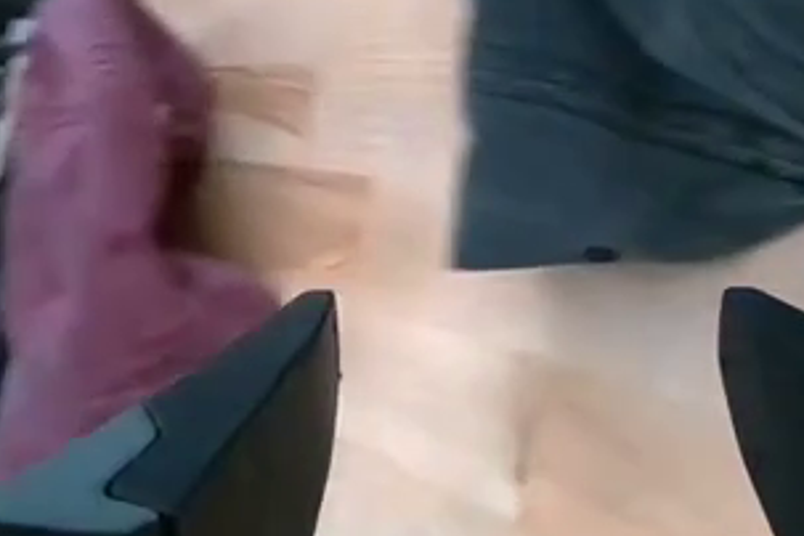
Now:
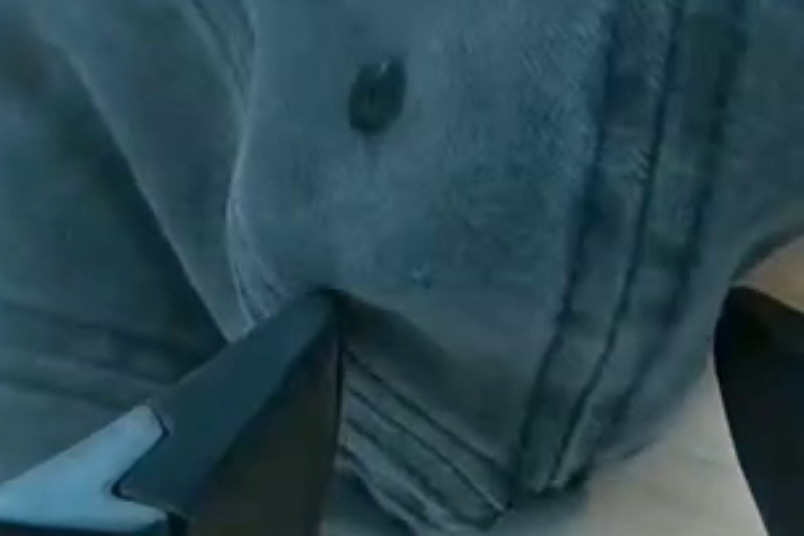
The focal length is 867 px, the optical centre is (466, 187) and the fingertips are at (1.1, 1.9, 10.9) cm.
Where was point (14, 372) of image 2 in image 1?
[518, 93]
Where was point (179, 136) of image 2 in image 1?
out of view
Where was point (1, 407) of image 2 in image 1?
[511, 119]
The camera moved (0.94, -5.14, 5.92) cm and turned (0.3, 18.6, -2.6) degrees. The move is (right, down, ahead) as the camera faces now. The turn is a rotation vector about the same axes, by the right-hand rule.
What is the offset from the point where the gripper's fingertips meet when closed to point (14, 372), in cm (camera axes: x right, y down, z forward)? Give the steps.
Same point in image 1: (518, 93)
Lens distortion: small
With the camera's turn undone = (518, 93) rotated by (-0.3, -18.6, 2.6) degrees = (235, 91)
Parallax in y = 91 - 372 = -281 px
Pixels from centre = 91 - 187 = -96 px
Depth = (focal length * move down - pixels from centre * move ahead) / parallax = (867 * (-5.14) - (-96) * 5.92) / (-281) = (-4456.38 - (-568.32)) / (-281) = -3888.06 / (-281) = 13.8 cm
Right of the camera = (x - centre x) * depth / focal length = (14 - 466) * 13.8 / 867 = -7.2 cm
Down from the camera = (y - centre y) * depth / focal length = (372 - 187) * 13.8 / 867 = 2.9 cm
From the fingertips = (right, down, depth) - fingertips = (-7.2, 2.9, 13.8) - (1.1, 1.9, 10.9) = (-8.3, 1.0, 2.9) cm
Between the fingers? no
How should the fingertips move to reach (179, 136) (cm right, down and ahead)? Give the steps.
Same point in image 1: out of view, so can't triangulate
Depth by eye ≈ 11.9 cm
Right of the camera = (x - centre x) * depth / focal length = (179 - 466) * 11.9 / 867 = -3.9 cm
Down from the camera = (y - centre y) * depth / focal length = (136 - 187) * 11.9 / 867 = -0.7 cm
From the fingertips = (right, down, depth) - fingertips = (-3.9, -0.7, 11.9) - (1.1, 1.9, 10.9) = (-5.0, -2.6, 1.0) cm
Between the fingers? no
